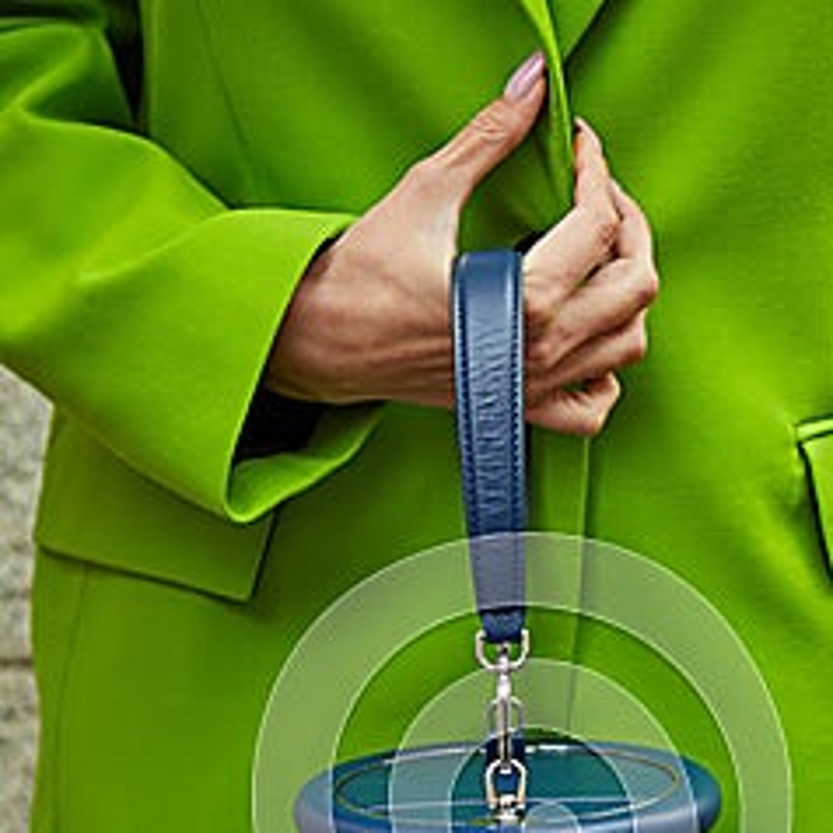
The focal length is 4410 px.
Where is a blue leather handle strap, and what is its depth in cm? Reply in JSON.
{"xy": [491, 432], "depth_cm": 180.3}
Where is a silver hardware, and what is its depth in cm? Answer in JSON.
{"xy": [505, 726], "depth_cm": 182.0}
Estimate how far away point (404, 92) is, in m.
1.924
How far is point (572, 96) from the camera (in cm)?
192.3
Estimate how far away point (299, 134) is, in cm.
194.3
